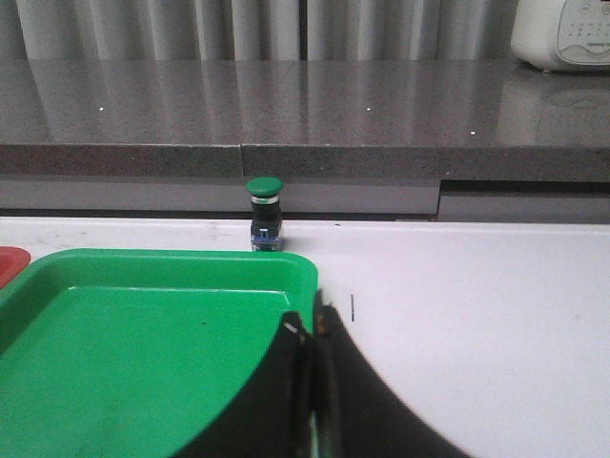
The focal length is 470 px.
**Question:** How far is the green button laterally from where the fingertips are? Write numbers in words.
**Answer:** left: four centimetres

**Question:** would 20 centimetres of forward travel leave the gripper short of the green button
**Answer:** yes

